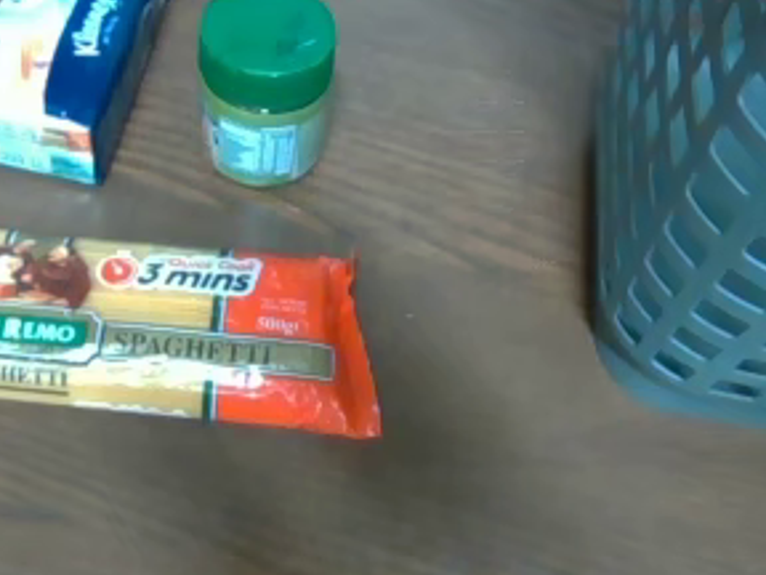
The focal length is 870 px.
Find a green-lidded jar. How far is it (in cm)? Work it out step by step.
Location: (267, 30)
Edge pixels: (203, 82), (331, 82)
Apparent size = 331 − 203 = 128 px
True size ≈ 6.0 cm
Distance = focal length × true size ÷ apparent size = 870 × 6.0 ÷ 128 = 40.8 cm
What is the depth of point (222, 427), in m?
0.40
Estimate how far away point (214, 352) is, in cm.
38.2
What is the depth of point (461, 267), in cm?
45.1
